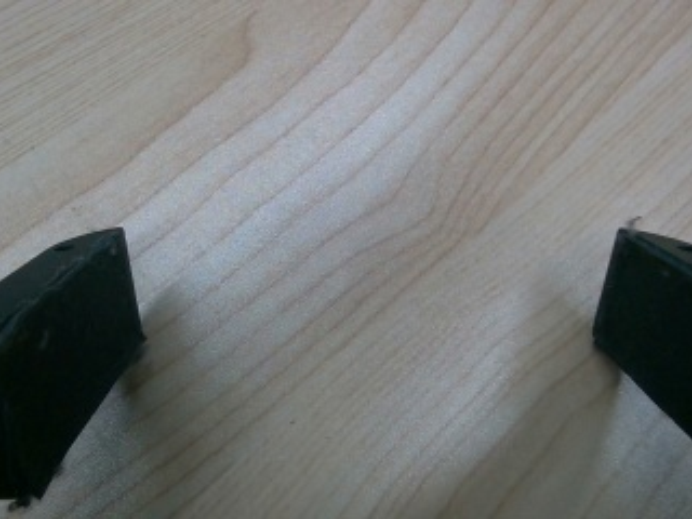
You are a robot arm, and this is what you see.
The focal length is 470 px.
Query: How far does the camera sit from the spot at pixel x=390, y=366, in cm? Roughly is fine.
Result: approximately 10 centimeters
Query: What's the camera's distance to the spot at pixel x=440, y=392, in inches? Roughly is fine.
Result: approximately 4 inches
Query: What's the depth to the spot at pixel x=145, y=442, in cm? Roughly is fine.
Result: approximately 10 centimeters
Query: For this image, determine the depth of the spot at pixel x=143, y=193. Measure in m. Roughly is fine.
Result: approximately 0.12 meters
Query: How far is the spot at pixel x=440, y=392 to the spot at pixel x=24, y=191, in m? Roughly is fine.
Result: approximately 0.11 meters
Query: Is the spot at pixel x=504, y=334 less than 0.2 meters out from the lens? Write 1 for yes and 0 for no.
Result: 1
